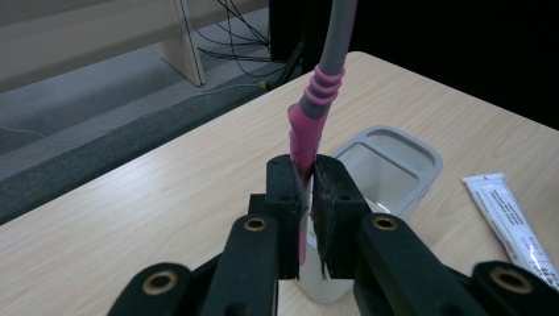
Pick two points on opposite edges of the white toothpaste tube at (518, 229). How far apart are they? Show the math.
Physical span ≈ 3.2 cm
Edges: (502, 239), (528, 224)
Span in pixels = √((528 − 502)² + (239 − 224)²) = 30 px
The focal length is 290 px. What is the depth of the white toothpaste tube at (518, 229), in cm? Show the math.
Distance = focal length × physical span ÷ span in pixels = 290 × 3.2 ÷ 30 = 30.9 cm
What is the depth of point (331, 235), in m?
0.076
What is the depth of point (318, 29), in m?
1.469
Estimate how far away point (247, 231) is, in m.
0.068
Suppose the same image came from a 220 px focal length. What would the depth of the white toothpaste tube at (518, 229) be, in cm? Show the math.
Distance = focal length × physical span ÷ span in pixels = 220 × 3.2 ÷ 30 = 23.5 cm
